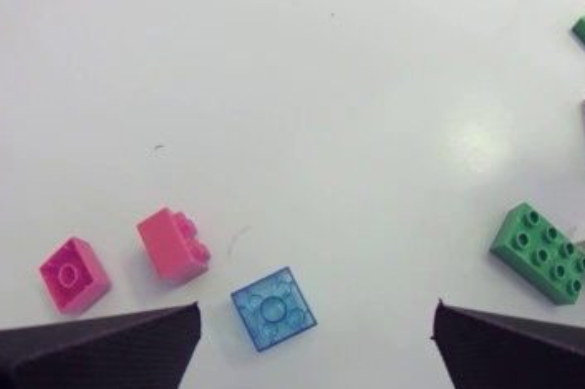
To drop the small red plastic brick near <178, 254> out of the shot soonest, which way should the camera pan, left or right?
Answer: Right.
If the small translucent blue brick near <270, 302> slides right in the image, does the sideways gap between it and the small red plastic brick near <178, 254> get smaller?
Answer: No.
